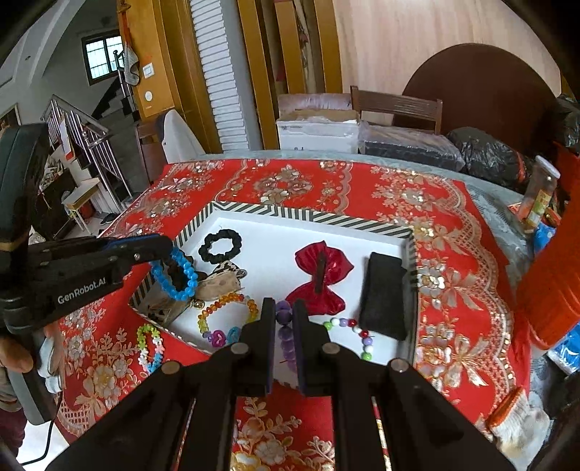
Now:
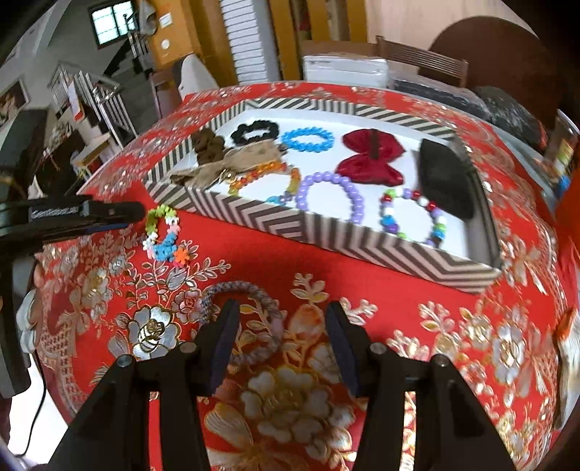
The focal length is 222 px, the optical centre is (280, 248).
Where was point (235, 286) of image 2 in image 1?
hidden
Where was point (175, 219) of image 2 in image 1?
[159, 340]
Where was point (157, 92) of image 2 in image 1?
[141, 146]
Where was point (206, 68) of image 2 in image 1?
[187, 124]
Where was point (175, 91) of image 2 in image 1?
[158, 146]
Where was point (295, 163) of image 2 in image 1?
[252, 289]
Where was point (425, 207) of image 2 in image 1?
[359, 334]
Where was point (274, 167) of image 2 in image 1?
[233, 298]
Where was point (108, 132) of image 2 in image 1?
[97, 177]
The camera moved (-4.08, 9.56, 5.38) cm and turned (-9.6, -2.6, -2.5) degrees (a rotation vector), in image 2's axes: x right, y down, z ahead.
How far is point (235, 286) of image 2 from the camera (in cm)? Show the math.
In image 1: hidden, so can't triangulate
Depth by eye ≈ 15.0 cm
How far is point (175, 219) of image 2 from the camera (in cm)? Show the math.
In image 1: (159, 340)
Lens distortion: too large to triangulate
Depth by eye ≈ 19.5 cm
